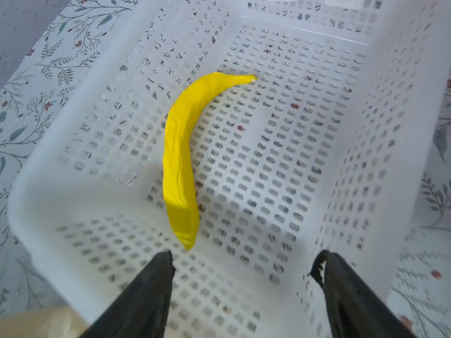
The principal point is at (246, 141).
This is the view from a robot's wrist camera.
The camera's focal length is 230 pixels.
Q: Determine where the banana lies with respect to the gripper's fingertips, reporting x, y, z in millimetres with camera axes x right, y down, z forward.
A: (-70, -2, 136)
